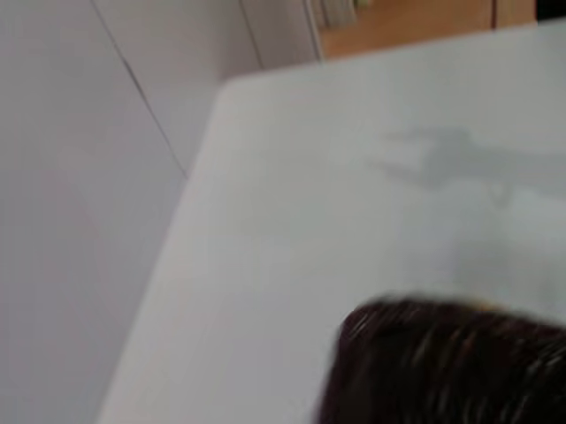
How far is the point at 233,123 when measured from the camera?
2.509ft

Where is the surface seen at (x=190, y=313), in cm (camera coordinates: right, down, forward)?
(-8.8, 10.0, 54.6)

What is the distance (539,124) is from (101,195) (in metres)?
0.465

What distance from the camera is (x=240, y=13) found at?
94.6cm

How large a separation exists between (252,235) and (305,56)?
78.5cm

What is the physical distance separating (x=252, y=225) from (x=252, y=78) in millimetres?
320

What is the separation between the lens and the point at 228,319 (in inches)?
20.75

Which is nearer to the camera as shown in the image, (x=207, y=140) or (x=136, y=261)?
(x=136, y=261)

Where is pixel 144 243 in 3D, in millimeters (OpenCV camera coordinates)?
(-146, 32, 595)

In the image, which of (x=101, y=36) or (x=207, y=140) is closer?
(x=101, y=36)

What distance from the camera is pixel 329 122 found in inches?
27.60

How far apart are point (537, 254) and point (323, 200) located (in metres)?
0.223

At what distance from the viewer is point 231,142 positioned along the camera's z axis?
73.4 cm

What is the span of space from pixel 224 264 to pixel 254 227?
57 millimetres

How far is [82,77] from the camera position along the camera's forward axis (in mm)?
523

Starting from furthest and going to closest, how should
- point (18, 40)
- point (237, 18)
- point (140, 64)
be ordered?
point (237, 18) → point (140, 64) → point (18, 40)

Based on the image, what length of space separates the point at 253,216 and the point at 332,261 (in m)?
0.124

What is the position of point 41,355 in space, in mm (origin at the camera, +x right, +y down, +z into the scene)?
(-189, 113, 436)

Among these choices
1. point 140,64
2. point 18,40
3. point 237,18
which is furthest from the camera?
point 237,18

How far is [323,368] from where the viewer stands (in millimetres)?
460

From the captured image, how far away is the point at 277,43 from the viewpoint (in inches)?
43.08

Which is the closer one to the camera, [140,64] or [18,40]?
[18,40]

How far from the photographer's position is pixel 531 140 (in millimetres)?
572
